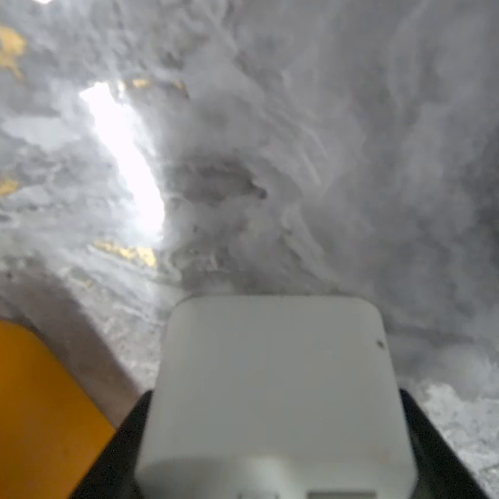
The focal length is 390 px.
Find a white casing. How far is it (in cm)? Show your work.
Location: (279, 474)
Endpoints: (144, 430), (407, 430)
Size in pixels = 407 - 144 = 263 px
Real size ~ 4.5 cm
Depth = focal length * real size / size in pixels = 390 * 4.5 / 263 = 6.7 cm
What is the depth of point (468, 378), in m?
0.094
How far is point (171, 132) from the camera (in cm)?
6.2
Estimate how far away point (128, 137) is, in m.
0.063
